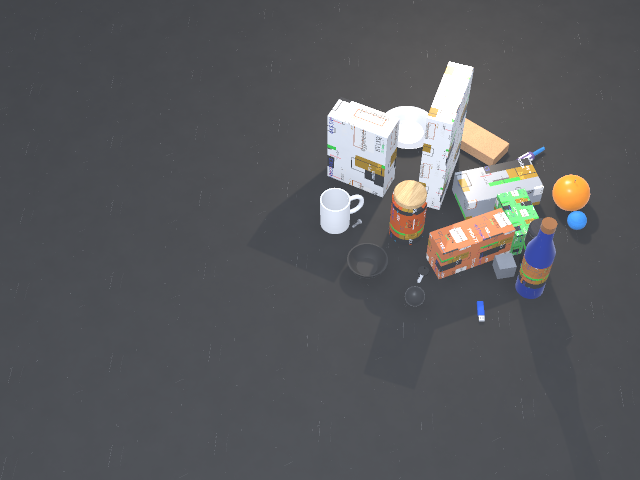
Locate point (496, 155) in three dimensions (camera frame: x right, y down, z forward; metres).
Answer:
(0.414, -0.198, 2.248)

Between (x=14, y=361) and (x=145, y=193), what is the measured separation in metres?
0.49

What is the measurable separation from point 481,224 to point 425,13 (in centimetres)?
78.6

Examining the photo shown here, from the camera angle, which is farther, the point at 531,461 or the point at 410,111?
the point at 410,111

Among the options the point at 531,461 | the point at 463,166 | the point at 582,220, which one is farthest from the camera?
the point at 463,166

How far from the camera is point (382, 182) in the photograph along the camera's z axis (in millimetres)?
2172

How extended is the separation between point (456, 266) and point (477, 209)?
0.16 metres

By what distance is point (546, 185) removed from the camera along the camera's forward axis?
2.23 meters

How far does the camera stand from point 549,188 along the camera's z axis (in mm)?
2228

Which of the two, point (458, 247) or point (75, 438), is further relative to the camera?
point (458, 247)

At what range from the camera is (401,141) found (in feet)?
7.58

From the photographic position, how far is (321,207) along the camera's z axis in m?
2.11

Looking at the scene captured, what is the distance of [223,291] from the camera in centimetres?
206.7

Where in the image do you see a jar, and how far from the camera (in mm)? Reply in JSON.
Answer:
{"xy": [408, 212], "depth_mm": 2032}

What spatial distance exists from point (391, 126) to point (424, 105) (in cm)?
34.6

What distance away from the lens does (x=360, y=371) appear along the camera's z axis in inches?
76.88

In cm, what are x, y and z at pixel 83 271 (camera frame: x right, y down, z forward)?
(-51.8, 6.9, 210.0)

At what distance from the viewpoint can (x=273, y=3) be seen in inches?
102.71
